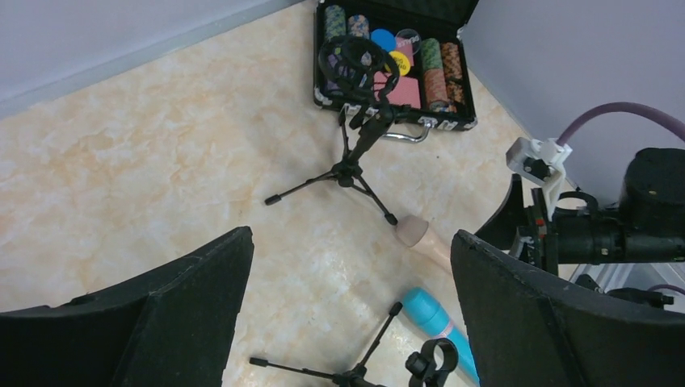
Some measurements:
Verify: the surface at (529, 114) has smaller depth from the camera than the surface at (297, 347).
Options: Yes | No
No

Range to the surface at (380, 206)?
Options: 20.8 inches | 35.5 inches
20.8 inches

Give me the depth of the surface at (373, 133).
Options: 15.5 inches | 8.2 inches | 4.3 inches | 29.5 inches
15.5 inches

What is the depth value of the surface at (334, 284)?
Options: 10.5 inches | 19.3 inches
19.3 inches

